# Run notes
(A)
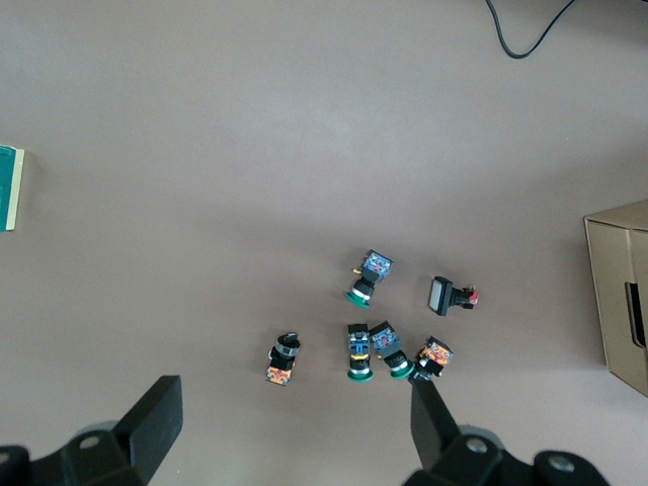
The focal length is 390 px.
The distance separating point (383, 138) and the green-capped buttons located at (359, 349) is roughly 12 in.
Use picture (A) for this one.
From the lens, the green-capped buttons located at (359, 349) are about 22 in away.
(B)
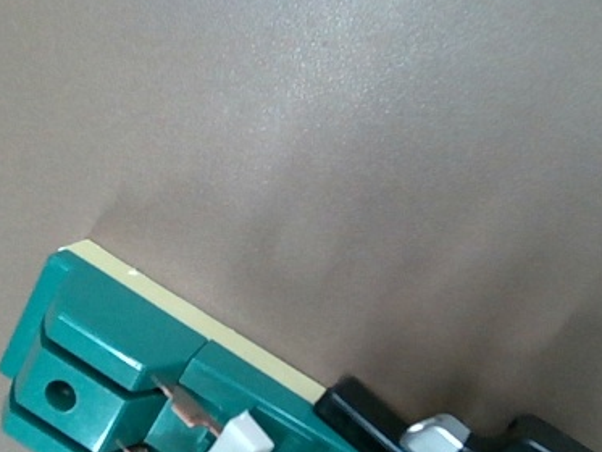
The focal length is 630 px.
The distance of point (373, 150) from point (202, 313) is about 3 in.
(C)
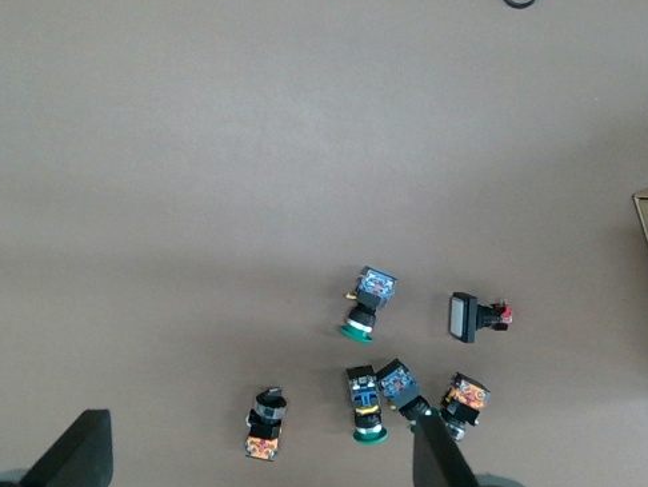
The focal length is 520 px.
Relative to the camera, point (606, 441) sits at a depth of 24 in.
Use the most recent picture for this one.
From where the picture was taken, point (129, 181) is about 22 in away.
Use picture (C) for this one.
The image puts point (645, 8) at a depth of 22 in.
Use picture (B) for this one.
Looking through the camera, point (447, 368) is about 7 in away.
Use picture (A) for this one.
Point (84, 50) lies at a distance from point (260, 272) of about 15 in.
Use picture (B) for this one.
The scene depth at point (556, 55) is 7 in.
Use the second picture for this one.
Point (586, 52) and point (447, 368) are 4 in apart.
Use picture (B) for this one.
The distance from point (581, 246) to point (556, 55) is 2 in.
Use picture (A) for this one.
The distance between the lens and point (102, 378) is 24 in.
